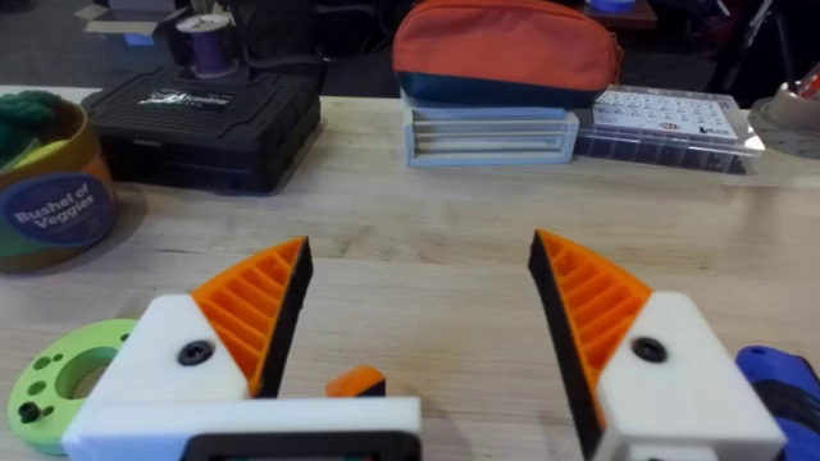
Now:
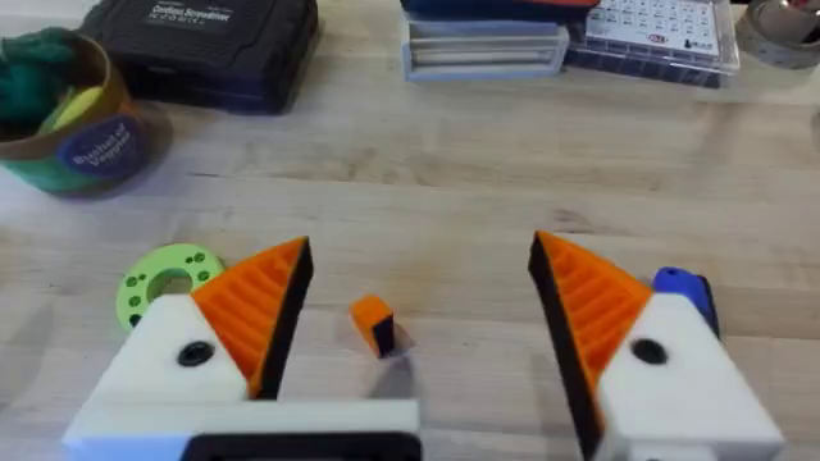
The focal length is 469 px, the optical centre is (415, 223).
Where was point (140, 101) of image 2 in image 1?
[119, 183]
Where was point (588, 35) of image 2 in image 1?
[597, 123]
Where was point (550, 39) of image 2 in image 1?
[558, 122]
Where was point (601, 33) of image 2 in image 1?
[610, 122]
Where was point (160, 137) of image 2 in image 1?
[131, 213]
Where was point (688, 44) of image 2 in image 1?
[703, 130]
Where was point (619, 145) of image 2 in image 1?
[650, 224]
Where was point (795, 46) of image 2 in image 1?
[815, 135]
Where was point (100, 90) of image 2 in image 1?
[66, 142]
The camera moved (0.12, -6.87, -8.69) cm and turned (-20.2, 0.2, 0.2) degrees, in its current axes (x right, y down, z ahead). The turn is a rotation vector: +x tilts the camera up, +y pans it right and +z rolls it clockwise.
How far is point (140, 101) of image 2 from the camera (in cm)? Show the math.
In image 1: (119, 183)
Lens distortion: small
With the camera's turn undone = (119, 183) rotated by (20.2, -0.2, -0.2) degrees = (87, 4)
Disparity in y = 4 - 101 = -97 px
Pixels from centre = 4 - 223 = -219 px
Depth = (focal length * move down - pixels from centre * move ahead) / disparity = (469 * (-6.87) - (-219) * (-8.69)) / (-97) = (-3222.03 - 1903.11) / (-97) = -5125.14 / (-97) = 52.8 cm
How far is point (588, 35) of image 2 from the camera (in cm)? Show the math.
In image 1: (597, 123)
Lens distortion: small
With the camera's turn undone = (597, 123) rotated by (20.2, -0.2, -0.2) degrees = (623, -73)
Disparity in y = -73 - 35 = -108 px
Pixels from centre = -73 - 223 = -296 px
Depth = (focal length * move down - pixels from centre * move ahead) / disparity = (469 * (-6.87) - (-296) * (-8.69)) / (-108) = (-3222.03 - 2572.24) / (-108) = -5794.27 / (-108) = 53.7 cm
